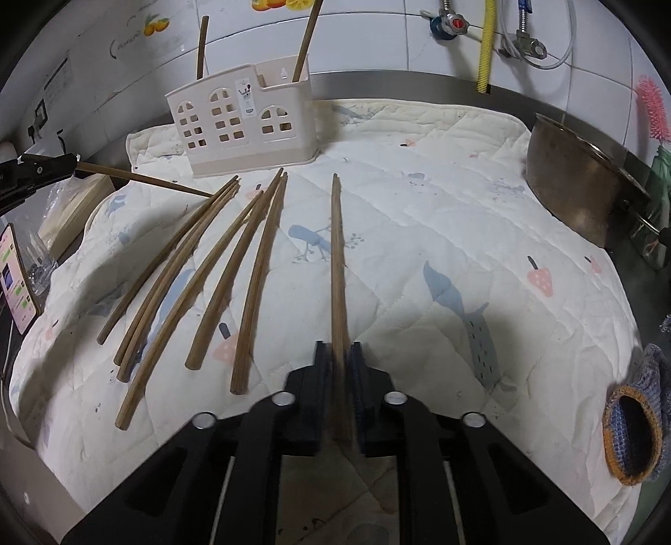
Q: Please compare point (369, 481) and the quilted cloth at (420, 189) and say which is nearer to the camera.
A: Point (369, 481)
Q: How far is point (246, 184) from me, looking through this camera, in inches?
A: 10.8 inches
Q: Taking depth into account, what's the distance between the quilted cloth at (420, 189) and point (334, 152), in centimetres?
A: 14.2 centimetres
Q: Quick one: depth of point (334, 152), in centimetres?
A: 31.3 centimetres
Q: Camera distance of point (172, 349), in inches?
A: 5.3 inches
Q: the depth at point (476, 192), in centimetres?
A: 22.7 centimetres
